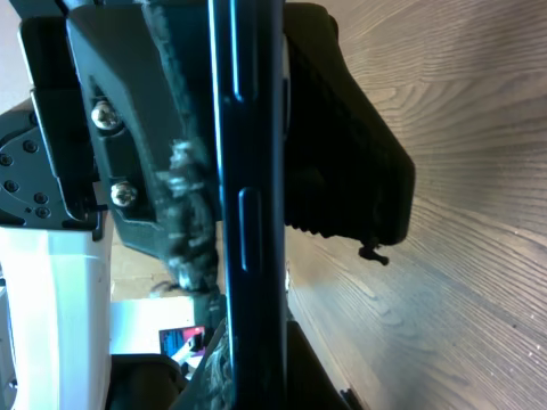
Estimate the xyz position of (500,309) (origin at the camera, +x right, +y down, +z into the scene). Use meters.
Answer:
(0.190, 0.087, 0.307)

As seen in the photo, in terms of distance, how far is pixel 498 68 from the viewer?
299 millimetres

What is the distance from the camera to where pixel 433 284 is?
0.391m

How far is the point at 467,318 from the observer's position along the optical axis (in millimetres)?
345

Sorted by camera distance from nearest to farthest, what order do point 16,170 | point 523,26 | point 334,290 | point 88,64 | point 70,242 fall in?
point 88,64 < point 16,170 < point 70,242 < point 523,26 < point 334,290

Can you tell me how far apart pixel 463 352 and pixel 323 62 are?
0.359m

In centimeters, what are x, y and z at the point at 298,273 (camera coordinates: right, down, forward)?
(5.7, 16.0, 86.1)

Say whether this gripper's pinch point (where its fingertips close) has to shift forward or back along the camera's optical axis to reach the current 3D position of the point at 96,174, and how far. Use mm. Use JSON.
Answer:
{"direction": "forward", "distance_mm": 33}

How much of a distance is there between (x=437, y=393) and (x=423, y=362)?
3.3 cm

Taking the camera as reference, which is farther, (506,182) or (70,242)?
(506,182)

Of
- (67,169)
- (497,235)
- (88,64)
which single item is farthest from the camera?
(497,235)

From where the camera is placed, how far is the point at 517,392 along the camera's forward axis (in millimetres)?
295

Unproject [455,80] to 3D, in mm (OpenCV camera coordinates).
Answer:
(172, -118, 346)

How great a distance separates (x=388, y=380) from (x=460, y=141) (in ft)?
1.078

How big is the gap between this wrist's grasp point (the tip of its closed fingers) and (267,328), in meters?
0.039

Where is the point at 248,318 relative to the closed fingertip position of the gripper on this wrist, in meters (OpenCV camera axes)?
(-0.004, -0.016, -0.036)

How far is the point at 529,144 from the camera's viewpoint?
10.84 inches

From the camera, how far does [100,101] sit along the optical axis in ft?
0.309

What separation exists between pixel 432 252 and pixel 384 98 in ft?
0.661

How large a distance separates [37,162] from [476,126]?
0.332 m

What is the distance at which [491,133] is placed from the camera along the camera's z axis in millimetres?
308

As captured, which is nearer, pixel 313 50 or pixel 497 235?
pixel 313 50

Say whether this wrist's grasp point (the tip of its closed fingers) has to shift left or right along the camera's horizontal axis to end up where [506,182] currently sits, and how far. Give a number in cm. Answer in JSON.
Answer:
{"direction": "right", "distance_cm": 18.8}

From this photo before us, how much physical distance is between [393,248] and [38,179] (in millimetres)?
395

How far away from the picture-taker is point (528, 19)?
0.272 meters

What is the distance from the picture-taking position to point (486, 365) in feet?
1.067

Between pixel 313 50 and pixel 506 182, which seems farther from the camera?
pixel 506 182
